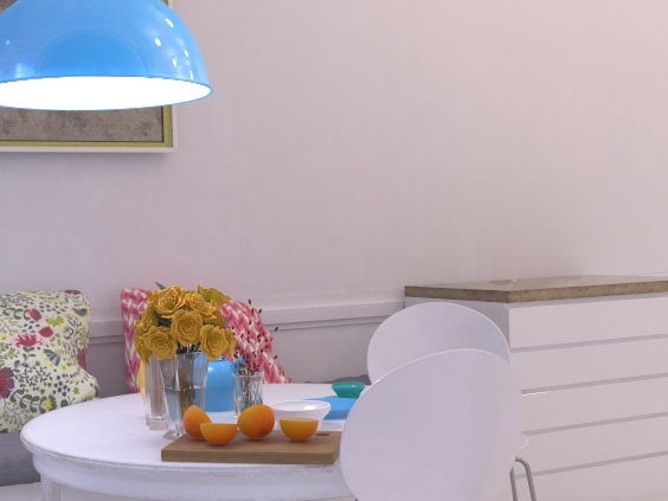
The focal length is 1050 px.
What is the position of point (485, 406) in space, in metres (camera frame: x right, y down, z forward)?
(0.29, 0.31, 2.09)

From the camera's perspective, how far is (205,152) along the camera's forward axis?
4.04m

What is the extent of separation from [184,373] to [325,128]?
7.26 feet

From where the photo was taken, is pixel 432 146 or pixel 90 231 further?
pixel 432 146

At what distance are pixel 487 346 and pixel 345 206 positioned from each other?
4.00 feet

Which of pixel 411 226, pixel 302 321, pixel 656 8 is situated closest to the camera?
pixel 302 321

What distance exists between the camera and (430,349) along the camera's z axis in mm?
3378

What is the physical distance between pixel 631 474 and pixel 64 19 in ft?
9.88

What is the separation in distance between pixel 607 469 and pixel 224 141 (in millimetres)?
1945

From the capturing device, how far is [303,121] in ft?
14.0

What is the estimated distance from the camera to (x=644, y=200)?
5241 millimetres

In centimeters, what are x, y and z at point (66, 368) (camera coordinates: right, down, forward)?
(-85, 38, 329)

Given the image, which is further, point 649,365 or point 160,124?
point 649,365

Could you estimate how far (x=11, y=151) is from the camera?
11.8ft

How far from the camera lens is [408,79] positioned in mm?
4530

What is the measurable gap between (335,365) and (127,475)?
90.6 inches

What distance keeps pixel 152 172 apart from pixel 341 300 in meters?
0.97

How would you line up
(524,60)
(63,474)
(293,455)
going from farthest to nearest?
(524,60) → (63,474) → (293,455)

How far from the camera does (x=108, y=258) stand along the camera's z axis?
3.84 metres

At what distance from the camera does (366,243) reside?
442 centimetres

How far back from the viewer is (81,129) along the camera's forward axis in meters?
3.72

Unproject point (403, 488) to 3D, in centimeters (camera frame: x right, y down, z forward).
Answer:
(13, 45, 202)

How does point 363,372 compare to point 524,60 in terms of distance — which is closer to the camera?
point 363,372
